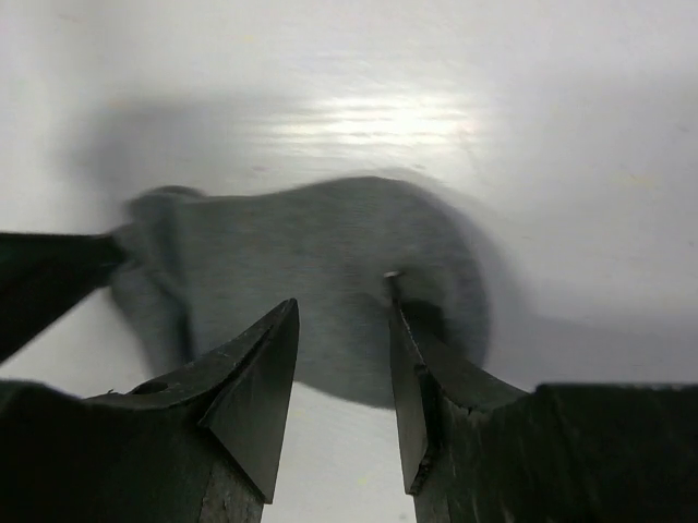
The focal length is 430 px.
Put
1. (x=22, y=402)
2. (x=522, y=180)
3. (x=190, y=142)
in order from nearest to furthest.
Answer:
1. (x=22, y=402)
2. (x=522, y=180)
3. (x=190, y=142)

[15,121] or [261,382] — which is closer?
[261,382]

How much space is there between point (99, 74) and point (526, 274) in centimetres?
22.3

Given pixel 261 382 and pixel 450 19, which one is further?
pixel 450 19

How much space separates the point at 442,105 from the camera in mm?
144

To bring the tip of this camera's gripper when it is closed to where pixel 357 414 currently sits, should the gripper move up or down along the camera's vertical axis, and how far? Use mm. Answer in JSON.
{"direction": "down", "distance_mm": 48}

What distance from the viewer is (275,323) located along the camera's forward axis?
11.8 centimetres

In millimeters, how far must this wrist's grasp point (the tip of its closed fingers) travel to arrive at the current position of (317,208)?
44

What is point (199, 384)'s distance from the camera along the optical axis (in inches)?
3.06

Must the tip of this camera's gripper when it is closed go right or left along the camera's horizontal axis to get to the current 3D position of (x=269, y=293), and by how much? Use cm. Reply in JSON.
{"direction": "left", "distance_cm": 3.3}

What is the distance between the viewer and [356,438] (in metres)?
0.186

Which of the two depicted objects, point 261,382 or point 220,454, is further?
point 261,382

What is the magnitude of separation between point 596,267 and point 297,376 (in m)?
0.128

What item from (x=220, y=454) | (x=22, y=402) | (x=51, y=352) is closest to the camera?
(x=22, y=402)

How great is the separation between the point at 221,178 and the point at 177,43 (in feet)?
0.207

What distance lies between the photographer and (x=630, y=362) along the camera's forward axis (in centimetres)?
13.4

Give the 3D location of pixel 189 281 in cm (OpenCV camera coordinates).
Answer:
(-8.2, 1.1, 20.8)

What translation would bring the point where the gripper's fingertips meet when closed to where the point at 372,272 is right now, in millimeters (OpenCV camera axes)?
(11, -13, 14)

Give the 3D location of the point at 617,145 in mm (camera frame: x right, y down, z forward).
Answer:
(76, -33, 124)

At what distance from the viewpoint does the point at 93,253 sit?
0.205 metres

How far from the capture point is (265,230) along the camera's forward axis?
0.181 meters

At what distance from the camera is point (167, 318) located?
21.6cm

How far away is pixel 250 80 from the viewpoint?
0.176m

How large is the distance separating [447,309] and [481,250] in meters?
0.025

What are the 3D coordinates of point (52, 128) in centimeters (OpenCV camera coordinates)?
(-17.2, -7.4, 24.0)

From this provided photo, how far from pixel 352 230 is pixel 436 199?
0.033 m

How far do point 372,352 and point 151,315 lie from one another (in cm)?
12.2
